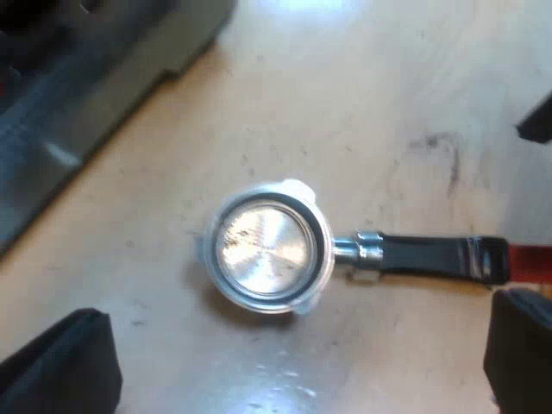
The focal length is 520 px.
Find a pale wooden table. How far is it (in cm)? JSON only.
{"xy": [345, 103], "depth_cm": 34.0}
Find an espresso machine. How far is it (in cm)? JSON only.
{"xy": [78, 94], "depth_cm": 24.9}
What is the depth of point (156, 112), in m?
0.312
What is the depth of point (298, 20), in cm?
36.7
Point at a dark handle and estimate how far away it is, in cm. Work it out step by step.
Location: (427, 256)
Edge pixels: (383, 258), (508, 261)
Size in the image = √((508 - 383)² + (261 - 258)²) = 125 px
Actual size ≈ 6.6 cm
Distance from the camera = focal length × actual size / size in the image = 520 × 6.6 / 125 = 27.5 cm
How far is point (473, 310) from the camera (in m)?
0.288
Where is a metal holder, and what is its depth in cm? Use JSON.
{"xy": [272, 248], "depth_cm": 26.6}
